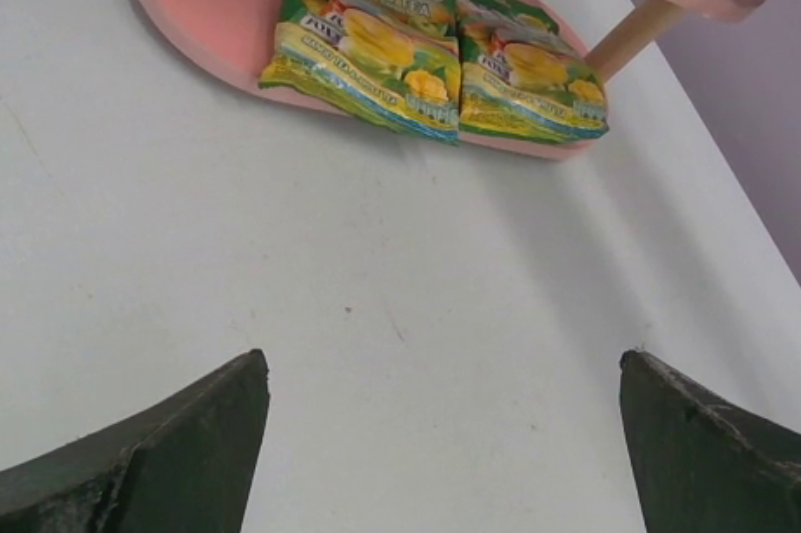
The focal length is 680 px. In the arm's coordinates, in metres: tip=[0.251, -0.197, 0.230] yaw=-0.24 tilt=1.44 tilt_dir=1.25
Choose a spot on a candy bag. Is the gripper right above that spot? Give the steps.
Candy bag: pixel (367, 35)
Going straight down, the gripper lands at: (198, 531)
Gap right in the image ~ 0.035 m
Gap up in the image ~ 0.293 m
Image right, in the arm's axes = (cos(yaw), sin(yaw)) = (cos(-0.24), sin(-0.24)) = (0.971, -0.238)
Image up, in the arm's axes = (-sin(yaw), cos(yaw)) = (0.238, 0.971)
Move = gap right * image right + gap up * image up = 0.035 * (0.971, -0.238) + 0.293 * (0.238, 0.971) = (0.104, 0.276) m
Goal = tip + move = (0.251, -0.197) + (0.104, 0.276) = (0.355, 0.079) m
Length of the move = sqrt(0.104**2 + 0.276**2) = 0.295 m
Lined up (within 0.02 m)? 0.295 >= 0.02, so no
